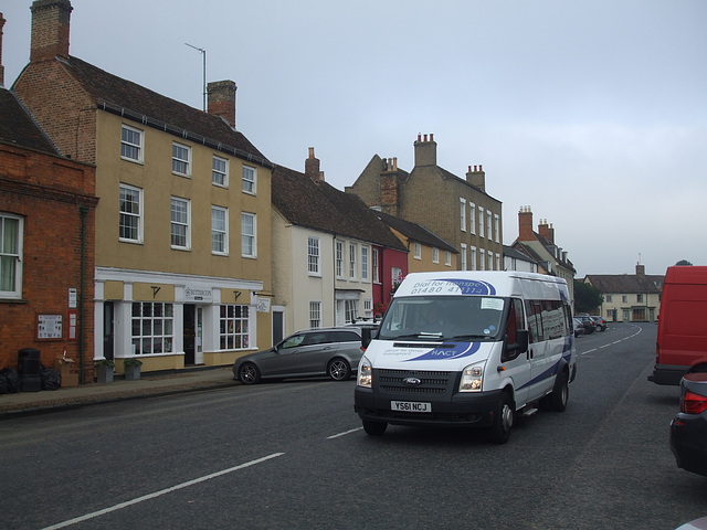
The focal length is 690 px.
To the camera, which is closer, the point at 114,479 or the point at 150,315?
the point at 114,479

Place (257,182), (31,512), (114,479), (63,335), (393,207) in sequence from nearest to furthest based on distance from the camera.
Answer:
(31,512) → (114,479) → (63,335) → (257,182) → (393,207)

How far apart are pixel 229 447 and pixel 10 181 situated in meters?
11.4

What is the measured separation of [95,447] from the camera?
930cm

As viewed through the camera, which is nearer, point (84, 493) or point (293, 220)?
point (84, 493)

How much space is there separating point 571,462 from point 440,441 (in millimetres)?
1892

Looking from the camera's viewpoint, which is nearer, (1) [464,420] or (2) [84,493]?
(2) [84,493]

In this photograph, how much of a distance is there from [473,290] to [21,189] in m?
12.7

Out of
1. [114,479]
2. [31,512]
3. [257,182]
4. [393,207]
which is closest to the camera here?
[31,512]

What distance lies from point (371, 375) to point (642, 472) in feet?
10.9

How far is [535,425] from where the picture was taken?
10.6m

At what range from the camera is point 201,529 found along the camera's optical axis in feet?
17.9

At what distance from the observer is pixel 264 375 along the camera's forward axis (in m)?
20.3

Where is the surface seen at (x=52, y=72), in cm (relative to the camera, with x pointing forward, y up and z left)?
(2100, 585, 913)

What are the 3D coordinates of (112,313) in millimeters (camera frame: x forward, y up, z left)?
(20688, -1436, 7213)

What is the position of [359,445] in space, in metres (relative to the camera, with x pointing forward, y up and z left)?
(8.89, -2.32, -0.08)

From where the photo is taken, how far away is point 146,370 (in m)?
21.3

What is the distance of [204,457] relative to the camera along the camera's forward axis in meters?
8.30

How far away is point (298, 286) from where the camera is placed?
29.6 meters

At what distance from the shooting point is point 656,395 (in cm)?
1463

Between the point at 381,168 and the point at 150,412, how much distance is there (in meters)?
40.3

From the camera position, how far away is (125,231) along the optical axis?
829 inches

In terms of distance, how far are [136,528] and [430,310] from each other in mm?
5365
